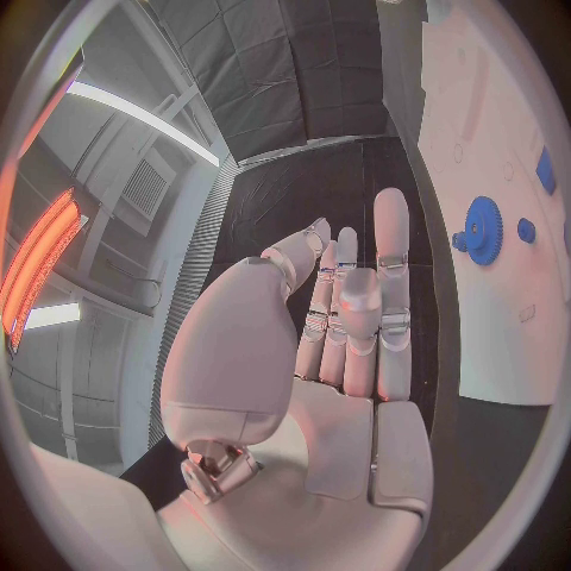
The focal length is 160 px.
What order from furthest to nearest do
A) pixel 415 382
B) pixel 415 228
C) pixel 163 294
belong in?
pixel 163 294 > pixel 415 228 > pixel 415 382

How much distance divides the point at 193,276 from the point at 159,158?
1351 millimetres

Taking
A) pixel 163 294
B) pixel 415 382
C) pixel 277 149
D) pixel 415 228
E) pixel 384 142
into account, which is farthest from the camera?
pixel 163 294

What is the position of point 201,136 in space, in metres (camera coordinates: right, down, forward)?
(-1.338, -1.865, 1.846)

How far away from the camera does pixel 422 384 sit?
19.41 inches

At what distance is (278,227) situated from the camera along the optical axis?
3.004 ft

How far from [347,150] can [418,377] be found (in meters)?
1.157

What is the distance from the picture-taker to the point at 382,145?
0.862 metres

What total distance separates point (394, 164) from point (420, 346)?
0.887m

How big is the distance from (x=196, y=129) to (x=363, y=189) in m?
2.487

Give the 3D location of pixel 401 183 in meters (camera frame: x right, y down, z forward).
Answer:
(0.677, -0.499, 0.751)

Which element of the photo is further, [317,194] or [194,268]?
[194,268]

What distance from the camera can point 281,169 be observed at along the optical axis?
1051 millimetres

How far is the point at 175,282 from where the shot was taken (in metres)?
1.295

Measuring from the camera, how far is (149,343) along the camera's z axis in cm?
131.4

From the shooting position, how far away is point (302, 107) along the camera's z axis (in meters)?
0.864

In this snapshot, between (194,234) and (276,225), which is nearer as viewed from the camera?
(276,225)

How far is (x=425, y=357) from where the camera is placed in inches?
20.59

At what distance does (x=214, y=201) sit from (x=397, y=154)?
1493 mm

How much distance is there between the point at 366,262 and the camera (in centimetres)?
70.7

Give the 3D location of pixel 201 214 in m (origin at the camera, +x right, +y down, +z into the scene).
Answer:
(-0.814, -0.546, 1.321)

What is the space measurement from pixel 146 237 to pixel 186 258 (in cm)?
91.9
